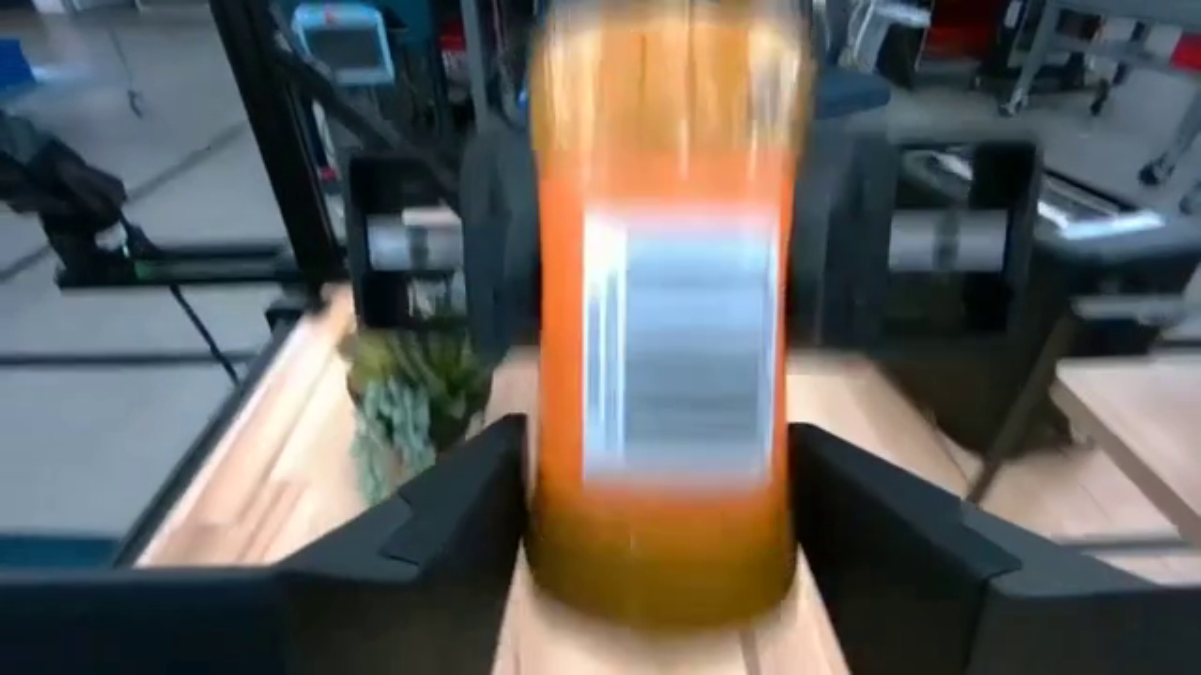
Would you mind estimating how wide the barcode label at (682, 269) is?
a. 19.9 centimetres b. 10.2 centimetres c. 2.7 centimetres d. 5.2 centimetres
c
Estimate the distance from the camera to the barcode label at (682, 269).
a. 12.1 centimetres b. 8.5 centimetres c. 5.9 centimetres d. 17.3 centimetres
b
